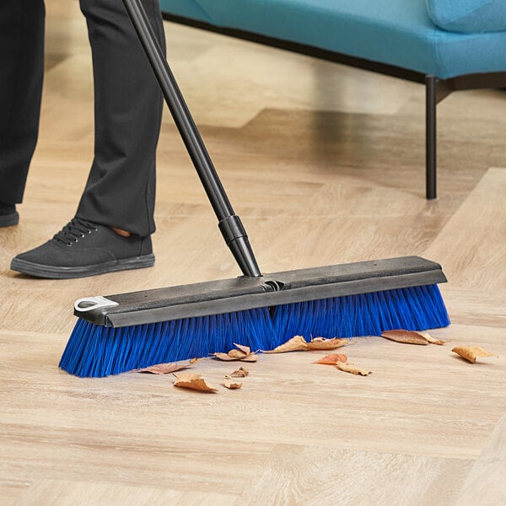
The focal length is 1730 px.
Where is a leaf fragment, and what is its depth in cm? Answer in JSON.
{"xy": [164, 368], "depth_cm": 280.0}
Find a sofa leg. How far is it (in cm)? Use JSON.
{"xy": [430, 136], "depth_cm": 378.4}
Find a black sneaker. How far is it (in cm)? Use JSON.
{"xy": [85, 253], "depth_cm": 326.3}
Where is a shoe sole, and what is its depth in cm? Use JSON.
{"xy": [81, 270], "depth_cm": 325.7}
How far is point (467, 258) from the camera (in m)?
3.35
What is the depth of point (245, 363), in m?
2.84
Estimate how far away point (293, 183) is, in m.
3.92
